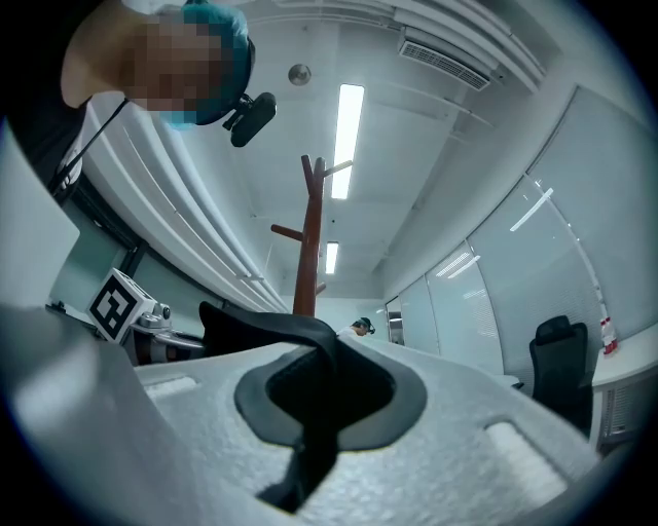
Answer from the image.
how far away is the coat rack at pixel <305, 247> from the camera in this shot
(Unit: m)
0.27 metres

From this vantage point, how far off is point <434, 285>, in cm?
241 centimetres

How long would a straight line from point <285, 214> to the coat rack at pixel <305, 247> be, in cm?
279 centimetres

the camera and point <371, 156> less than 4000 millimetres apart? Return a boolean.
True

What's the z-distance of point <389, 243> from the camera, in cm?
369 centimetres

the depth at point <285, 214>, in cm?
280 centimetres

